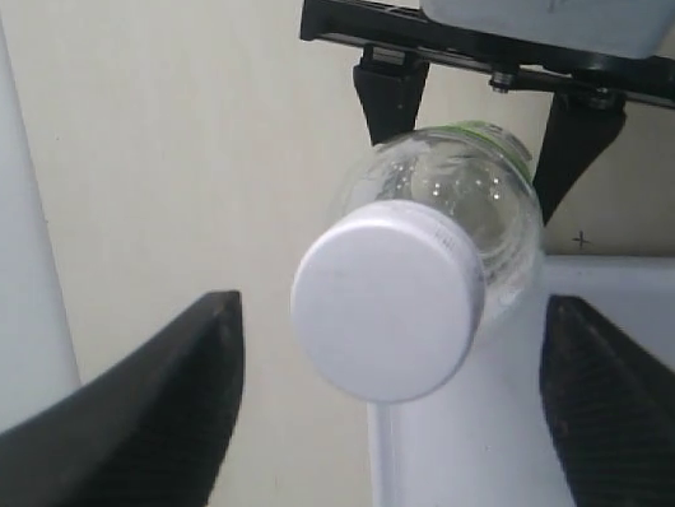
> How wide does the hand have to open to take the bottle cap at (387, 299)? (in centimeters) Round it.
Best guess: 4 cm.
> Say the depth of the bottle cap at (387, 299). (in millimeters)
123 mm.
